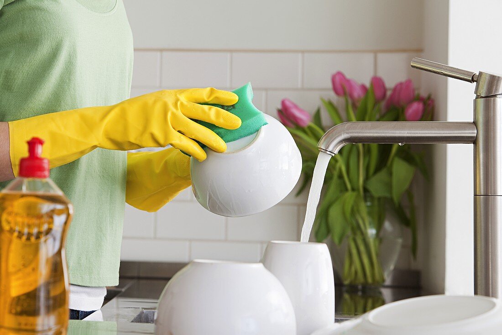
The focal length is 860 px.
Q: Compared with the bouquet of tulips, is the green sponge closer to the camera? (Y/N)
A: Y
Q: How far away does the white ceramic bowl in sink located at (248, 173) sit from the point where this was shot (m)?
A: Estimated at 1.02 m.
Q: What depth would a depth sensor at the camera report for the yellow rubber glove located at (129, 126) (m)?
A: 1.08 m.
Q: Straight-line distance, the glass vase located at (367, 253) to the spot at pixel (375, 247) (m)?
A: The distance is about 0.02 m.
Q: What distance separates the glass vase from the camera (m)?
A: Roughly 1.77 m.
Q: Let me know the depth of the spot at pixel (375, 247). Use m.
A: About 1.76 m.
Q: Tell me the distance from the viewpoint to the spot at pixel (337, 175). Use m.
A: Maybe 1.78 m.
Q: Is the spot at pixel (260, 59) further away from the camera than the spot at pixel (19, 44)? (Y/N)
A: Y
